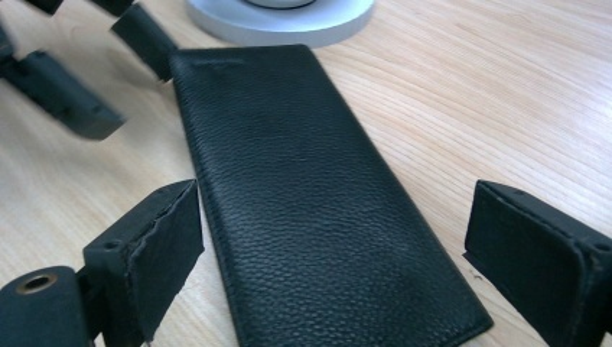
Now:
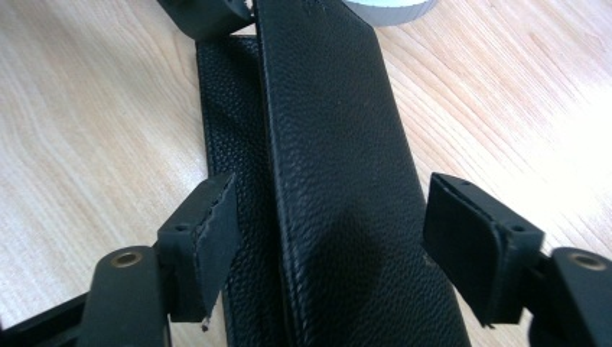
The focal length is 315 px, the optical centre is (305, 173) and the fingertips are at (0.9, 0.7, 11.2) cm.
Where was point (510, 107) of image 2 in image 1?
[454, 77]
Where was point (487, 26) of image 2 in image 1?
[416, 27]
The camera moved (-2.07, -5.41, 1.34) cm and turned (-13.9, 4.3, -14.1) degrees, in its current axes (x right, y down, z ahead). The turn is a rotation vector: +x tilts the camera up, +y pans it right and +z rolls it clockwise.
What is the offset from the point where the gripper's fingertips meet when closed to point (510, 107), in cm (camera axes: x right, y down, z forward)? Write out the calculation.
In image 1: (454, 77)
Lens distortion: small
With the camera's turn undone = (454, 77) rotated by (13.9, -4.3, 14.1) degrees = (468, 32)
Parallax in y = 32 − 107 = -75 px
Pixels from centre = 32 − 173 = -141 px
Depth = (focal length × move down − pixels from centre × move ahead) ÷ parallax = (315 × (-5.41) − (-141) × 1.34) ÷ (-75) = (-1704.15 − (-188.94)) ÷ (-75) = -1515.21 ÷ (-75) = 20.2 cm
Right of the camera = (x − centre x) × depth ÷ focal length = (510 − 305) × 20.2 ÷ 315 = 13.1 cm
Down from the camera = (y − centre y) × depth ÷ focal length = (107 − 173) × 20.2 ÷ 315 = -4.2 cm
From the fingertips = (right, down, depth) − fingertips = (13.1, -4.2, 20.2) − (0.9, 0.7, 11.2) = (12.2, -4.9, 9.0) cm
If I closed now, would that point be between the fingertips? no
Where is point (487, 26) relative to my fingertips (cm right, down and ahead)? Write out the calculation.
In image 1: (416, 27)
Lens distortion: small
With the camera's turn undone = (416, 27) rotated by (13.9, -4.3, 14.1) degrees = (450, -38)
Parallax in y = -38 − 26 = -64 px
Pixels from centre = -38 − 173 = -211 px
Depth = (focal length × move down − pixels from centre × move ahead) ÷ parallax = (315 × (-5.41) − (-211) × 1.34) ÷ (-64) = (-1704.15 − (-282.74)) ÷ (-64) = -1421.41 ÷ (-64) = 22.2 cm
Right of the camera ≈ 13.0 cm
Down from the camera ≈ -10.4 cm
From the fingertips = (right, down, depth) − fingertips = (13.0, -10.4, 22.2) − (0.9, 0.7, 11.2) = (12.1, -11.1, 11.0) cm
If I closed now, would that point be between the fingertips? no
